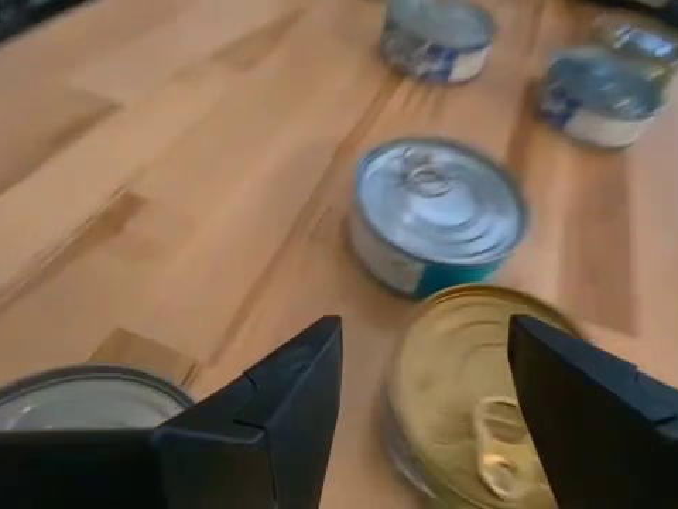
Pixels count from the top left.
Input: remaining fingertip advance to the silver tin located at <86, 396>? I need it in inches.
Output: Approx. 1.6 inches
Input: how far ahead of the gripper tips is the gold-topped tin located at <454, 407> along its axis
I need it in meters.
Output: Approx. 0.033 meters
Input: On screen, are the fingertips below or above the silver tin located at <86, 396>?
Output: Above
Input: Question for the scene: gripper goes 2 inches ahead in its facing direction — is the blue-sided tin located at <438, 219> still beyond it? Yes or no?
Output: Yes
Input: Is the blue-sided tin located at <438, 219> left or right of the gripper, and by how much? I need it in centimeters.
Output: Right by 1.2 centimeters
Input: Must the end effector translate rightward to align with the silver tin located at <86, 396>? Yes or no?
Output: No
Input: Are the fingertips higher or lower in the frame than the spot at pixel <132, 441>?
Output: Higher
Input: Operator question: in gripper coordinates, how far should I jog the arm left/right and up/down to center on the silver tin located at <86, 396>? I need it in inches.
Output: Left by 4.7 inches / down by 2.0 inches
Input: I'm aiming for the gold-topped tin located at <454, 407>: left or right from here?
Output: Right
